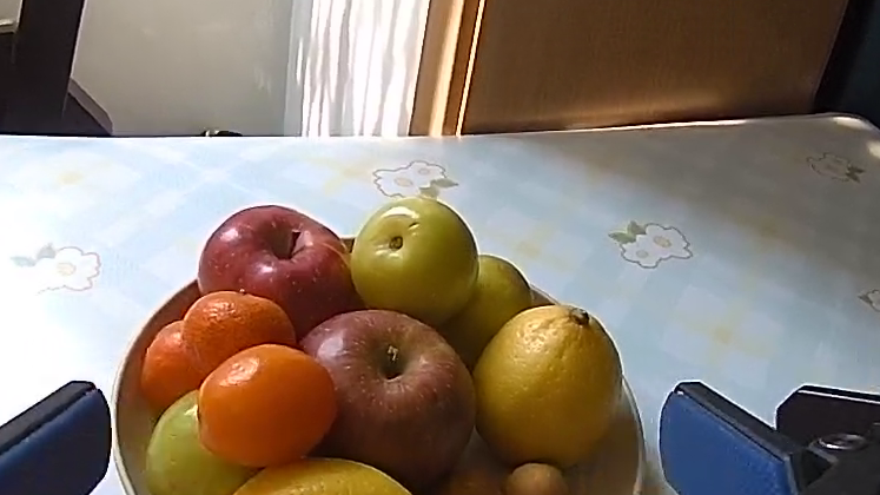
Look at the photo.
(1) To push the bowl near 604,489 off the farther of the photo's left and right edges, which side of it do I poke, left or right?
Solution: right
(2) If a marble started at the bowl near 604,489 and rolled straight toward the right edge of the photo, would it cross the photo's centre line?
Solution: no
